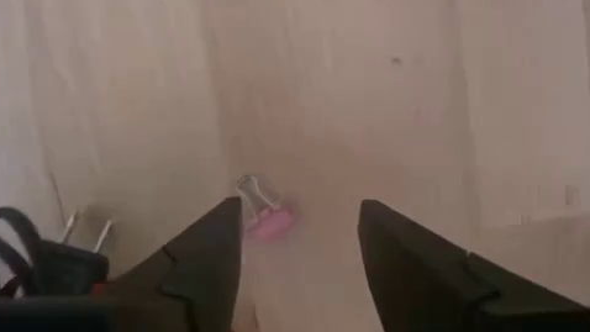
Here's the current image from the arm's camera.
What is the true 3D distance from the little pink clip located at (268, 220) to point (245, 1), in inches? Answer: 3 in
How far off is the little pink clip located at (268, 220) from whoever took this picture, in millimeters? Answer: 157 mm
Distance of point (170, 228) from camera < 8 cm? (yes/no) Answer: No
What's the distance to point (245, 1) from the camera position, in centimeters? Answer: 15 cm
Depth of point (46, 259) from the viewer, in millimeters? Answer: 122 mm
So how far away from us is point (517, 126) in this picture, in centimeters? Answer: 16 cm
